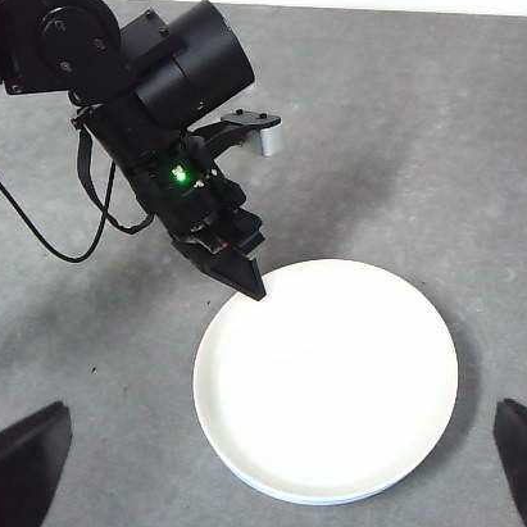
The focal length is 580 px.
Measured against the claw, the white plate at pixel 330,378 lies right.
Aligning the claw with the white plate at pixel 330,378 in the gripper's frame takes 1.6 inches right and 7.0 inches down.
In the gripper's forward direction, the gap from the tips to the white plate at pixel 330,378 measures 12.3 inches.
